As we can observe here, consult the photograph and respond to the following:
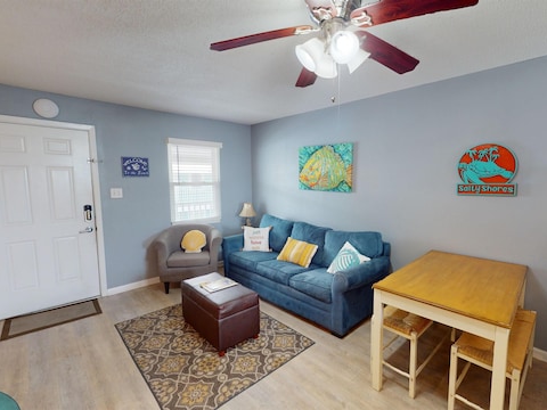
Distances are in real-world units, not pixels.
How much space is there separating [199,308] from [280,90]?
2.26 meters

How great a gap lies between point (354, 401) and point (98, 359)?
2053 millimetres

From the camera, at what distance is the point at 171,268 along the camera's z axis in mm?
3552

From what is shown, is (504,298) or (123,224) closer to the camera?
(504,298)

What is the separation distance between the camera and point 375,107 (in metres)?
2.93

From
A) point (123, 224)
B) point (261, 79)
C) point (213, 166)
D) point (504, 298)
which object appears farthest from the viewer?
point (213, 166)

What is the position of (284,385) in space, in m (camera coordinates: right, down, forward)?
(0.09, 1.29, 1.95)

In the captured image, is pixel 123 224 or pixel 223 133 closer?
pixel 123 224

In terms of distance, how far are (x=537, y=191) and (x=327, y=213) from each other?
217 cm

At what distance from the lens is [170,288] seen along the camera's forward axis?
379 cm

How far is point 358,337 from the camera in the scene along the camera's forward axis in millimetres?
2446

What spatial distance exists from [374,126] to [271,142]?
6.06 feet

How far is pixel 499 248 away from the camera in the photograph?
83.4 inches

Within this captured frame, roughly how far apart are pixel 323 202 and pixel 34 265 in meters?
3.32

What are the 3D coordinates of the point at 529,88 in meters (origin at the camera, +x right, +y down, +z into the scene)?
(2.00, -0.91, 1.89)

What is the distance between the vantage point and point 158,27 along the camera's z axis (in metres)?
1.76

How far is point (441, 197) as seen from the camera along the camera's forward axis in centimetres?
245

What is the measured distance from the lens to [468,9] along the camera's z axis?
1370mm

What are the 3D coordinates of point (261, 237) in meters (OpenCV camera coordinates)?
(-0.14, 0.45, 3.82)

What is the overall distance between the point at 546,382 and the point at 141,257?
430 centimetres

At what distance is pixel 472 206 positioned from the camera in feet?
7.39

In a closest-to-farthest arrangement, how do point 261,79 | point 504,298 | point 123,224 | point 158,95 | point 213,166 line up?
point 504,298 < point 261,79 < point 158,95 < point 123,224 < point 213,166

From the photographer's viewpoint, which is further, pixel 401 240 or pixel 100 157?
pixel 100 157
